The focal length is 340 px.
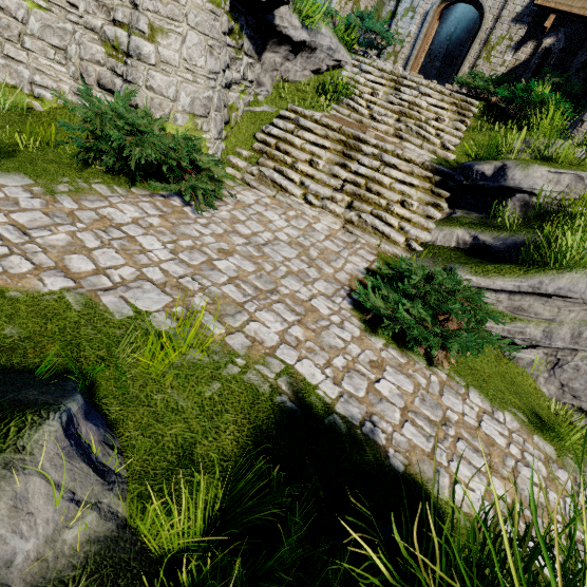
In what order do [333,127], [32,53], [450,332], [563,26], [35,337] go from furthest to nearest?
[563,26] → [333,127] → [32,53] → [450,332] → [35,337]

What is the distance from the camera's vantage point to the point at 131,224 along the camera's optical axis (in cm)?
485

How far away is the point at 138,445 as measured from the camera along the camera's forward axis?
2.47 metres

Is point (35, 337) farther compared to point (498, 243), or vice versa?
point (498, 243)

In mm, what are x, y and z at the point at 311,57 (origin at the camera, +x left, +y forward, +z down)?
(-550, 9907, -6718)

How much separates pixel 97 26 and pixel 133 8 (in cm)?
85

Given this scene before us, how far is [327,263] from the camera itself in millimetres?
6138

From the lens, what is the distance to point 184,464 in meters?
2.48

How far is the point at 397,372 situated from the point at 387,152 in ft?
20.6

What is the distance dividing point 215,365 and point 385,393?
2.04m

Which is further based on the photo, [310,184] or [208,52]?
[310,184]

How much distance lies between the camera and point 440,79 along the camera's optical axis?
18404 millimetres

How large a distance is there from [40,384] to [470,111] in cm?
1279

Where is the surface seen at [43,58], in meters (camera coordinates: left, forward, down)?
(4.79, 6.83, -4.51)

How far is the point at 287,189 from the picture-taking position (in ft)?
24.8

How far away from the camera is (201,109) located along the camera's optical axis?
21.6ft

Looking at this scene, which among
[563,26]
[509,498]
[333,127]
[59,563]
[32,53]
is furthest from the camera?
[563,26]

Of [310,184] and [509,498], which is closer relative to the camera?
[509,498]

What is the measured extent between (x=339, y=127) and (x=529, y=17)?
9.27 metres

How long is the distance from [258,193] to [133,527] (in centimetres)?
651

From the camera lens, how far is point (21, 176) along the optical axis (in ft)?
15.6

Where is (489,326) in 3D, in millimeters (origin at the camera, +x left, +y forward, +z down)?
(-3295, 5554, 565)

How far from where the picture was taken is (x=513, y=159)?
6.89 m
